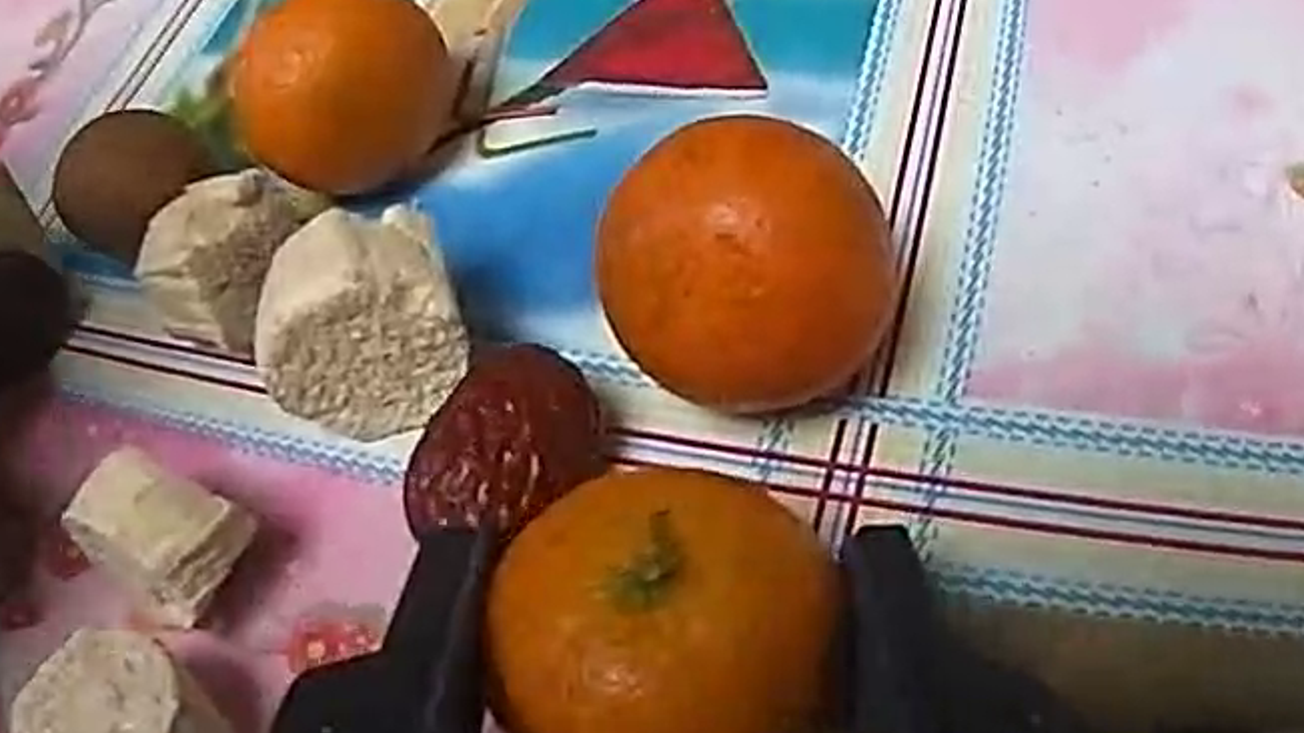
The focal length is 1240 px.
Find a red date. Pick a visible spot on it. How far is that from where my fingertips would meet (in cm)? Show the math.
Where the fingertips would meet: pixel (667, 598), depth ~ 12.9 cm
Red date: pixel (505, 433), depth ~ 13.3 cm
Forward = object depth - fingertip depth = 13.3 - 12.9 = 0.4 cm
Right of the fingertips ~ -1.8 cm
Down from the fingertips ~ -1.7 cm
Straight-line distance = sqrt(forward**2 + right**2 + down**2) = sqrt(0.4**2 + (-1.8)**2 + (-1.7)**2) = 2.5 cm
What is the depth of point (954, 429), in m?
0.139
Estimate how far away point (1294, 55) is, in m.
0.162
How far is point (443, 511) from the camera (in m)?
0.129
